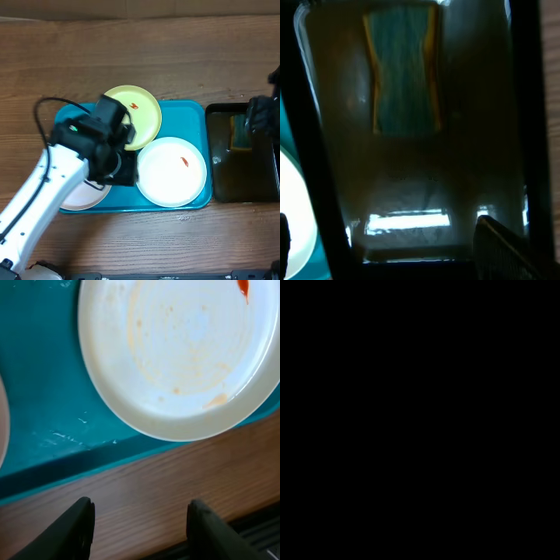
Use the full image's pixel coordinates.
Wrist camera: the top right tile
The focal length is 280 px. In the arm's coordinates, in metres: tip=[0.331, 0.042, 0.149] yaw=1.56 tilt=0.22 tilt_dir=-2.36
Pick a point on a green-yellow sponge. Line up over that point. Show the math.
Green-yellow sponge: pixel (404, 70)
Spot straight below the gripper: (409, 117)
Error right in the image: about -0.005 m
Error up in the image: about 0.040 m
Image right, in the arm's axes = (cos(yaw), sin(yaw)) = (cos(1.56), sin(1.56)) = (0.011, 1.000)
Image up, in the arm's axes = (-sin(yaw), cos(yaw)) = (-1.000, 0.011)
Move = error right * image right + error up * image up = -0.005 * (0.011, 1.000) + 0.040 * (-1.000, 0.011) = (-0.040, -0.005) m
Target = tip + move = (0.331, 0.042) + (-0.040, -0.005) = (0.291, 0.037) m
Distance to move = sqrt((-0.040)^2 + (-0.005)^2) = 0.040 m
Lined up before the move (within 0.02 m)? 0.040 >= 0.02, so no
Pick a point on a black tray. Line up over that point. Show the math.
Black tray: pixel (522, 101)
Spot straight below the gripper: (409, 117)
Error right in the image: about 0.089 m
Error up in the image: about 0.018 m
Image right, in the arm's axes = (cos(yaw), sin(yaw)) = (cos(1.56), sin(1.56)) = (0.011, 1.000)
Image up, in the arm's axes = (-sin(yaw), cos(yaw)) = (-1.000, 0.011)
Move = error right * image right + error up * image up = 0.089 * (0.011, 1.000) + 0.018 * (-1.000, 0.011) = (-0.017, 0.089) m
Target = tip + move = (0.331, 0.042) + (-0.017, 0.089) = (0.314, 0.131) m
Distance to move = sqrt((-0.017)^2 + 0.089^2) = 0.091 m
Lined up before the move (within 0.02 m)? 0.091 >= 0.02, so no
